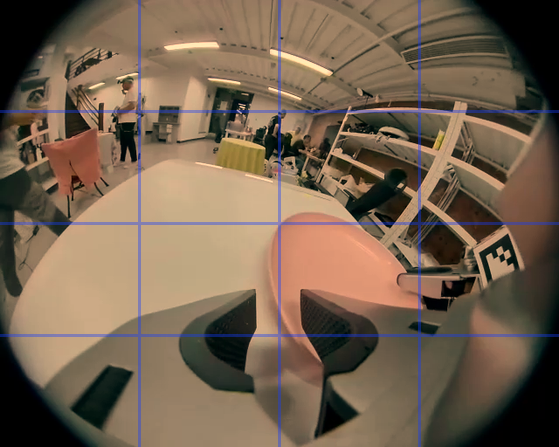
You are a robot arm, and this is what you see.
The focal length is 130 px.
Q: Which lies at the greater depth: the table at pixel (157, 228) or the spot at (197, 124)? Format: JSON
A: {"value": "spot at (197, 124)"}
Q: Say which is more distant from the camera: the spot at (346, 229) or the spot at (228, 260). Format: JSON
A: {"value": "spot at (346, 229)"}
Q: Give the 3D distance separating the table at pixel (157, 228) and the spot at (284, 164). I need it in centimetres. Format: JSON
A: {"value_cm": 291.8}
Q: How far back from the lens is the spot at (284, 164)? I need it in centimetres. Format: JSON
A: {"value_cm": 274.9}
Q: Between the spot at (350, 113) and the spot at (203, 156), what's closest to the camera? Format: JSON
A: {"value": "spot at (350, 113)"}
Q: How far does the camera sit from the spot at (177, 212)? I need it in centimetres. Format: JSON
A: {"value_cm": 18.0}
